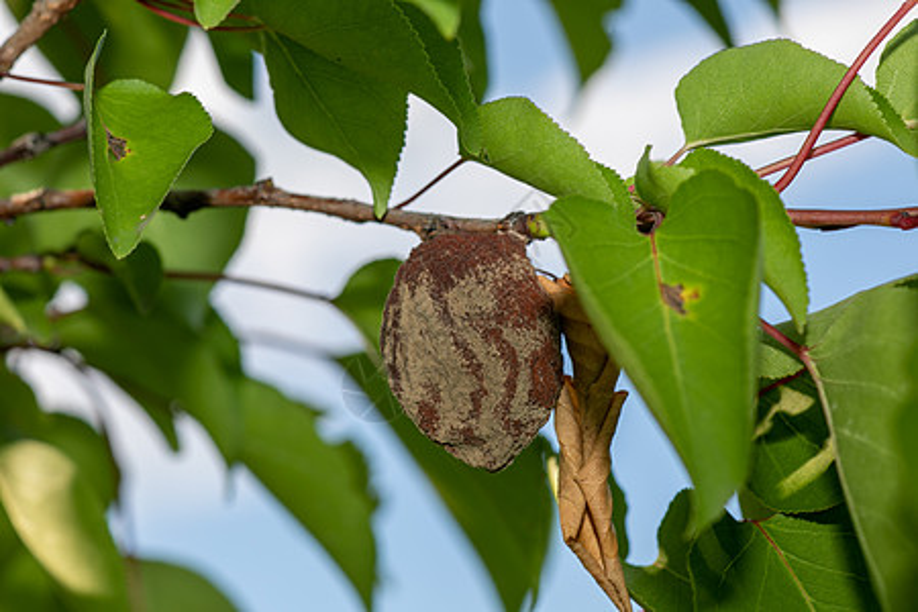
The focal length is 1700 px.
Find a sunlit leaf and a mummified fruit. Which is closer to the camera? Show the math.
Sunlit leaf: pixel (680, 315), depth ≈ 24.6 cm
Mummified fruit: pixel (472, 345), depth ≈ 28.3 cm
Comparison: 24.6 < 28.3
Closer to the camera: sunlit leaf
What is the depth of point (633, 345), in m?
0.24
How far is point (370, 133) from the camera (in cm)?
31.6
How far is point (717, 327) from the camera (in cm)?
24.3
